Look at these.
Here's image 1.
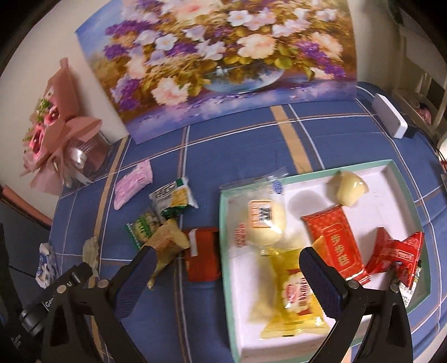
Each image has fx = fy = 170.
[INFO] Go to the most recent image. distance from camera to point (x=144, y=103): 31.7 centimetres
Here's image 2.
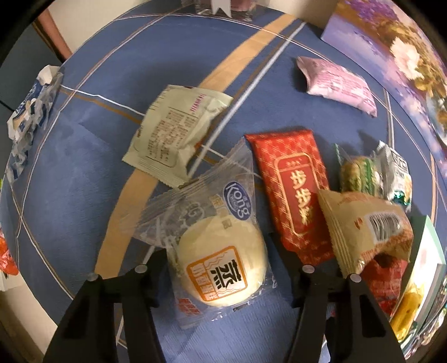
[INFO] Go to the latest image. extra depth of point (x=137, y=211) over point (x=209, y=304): 4.3 centimetres
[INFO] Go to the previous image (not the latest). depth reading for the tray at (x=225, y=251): 19.3 centimetres
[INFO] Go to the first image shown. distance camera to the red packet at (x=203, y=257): 20.0 centimetres
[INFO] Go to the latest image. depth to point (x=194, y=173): 12.9 centimetres
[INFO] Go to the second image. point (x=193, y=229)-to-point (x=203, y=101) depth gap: 3.8 centimetres
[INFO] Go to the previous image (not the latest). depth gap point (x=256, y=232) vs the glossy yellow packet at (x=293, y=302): 4.6 centimetres
